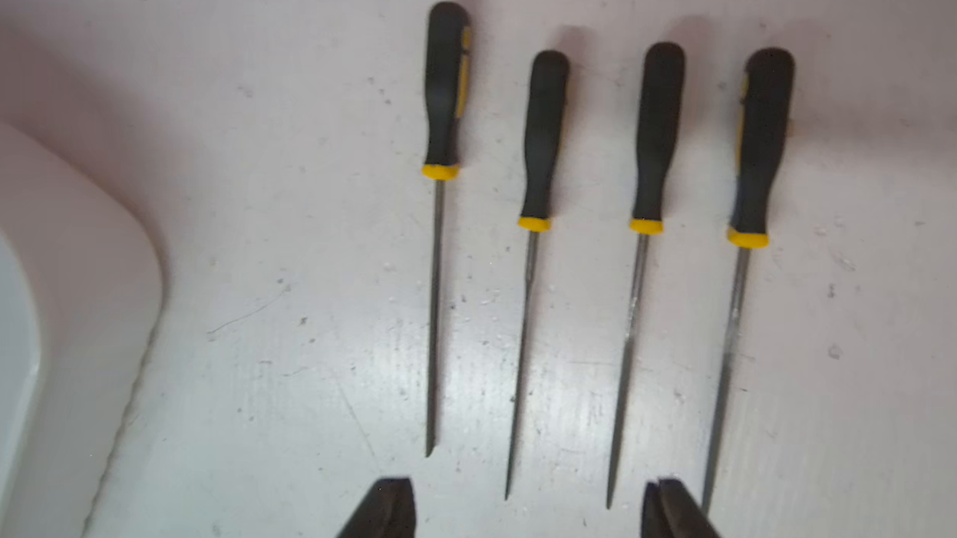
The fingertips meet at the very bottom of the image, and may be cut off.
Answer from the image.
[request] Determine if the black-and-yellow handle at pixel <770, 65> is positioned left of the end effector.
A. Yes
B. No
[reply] B
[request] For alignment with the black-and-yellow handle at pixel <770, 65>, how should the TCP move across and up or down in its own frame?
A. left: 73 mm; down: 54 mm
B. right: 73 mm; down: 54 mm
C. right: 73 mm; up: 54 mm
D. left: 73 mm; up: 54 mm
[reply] C
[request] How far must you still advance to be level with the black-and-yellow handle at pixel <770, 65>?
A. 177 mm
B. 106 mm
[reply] B
